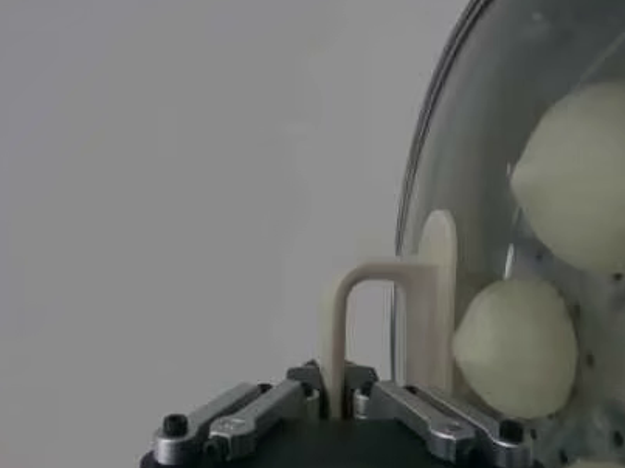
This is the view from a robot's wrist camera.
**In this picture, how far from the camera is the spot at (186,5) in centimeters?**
The spot at (186,5) sits about 49.7 centimeters away.

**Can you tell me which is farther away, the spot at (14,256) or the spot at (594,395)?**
That would be the spot at (14,256).

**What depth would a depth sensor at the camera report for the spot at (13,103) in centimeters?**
48.2 centimeters, roughly.

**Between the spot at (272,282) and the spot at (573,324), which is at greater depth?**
The spot at (272,282), it's more distant.

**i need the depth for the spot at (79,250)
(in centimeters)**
48.1 centimeters, roughly.

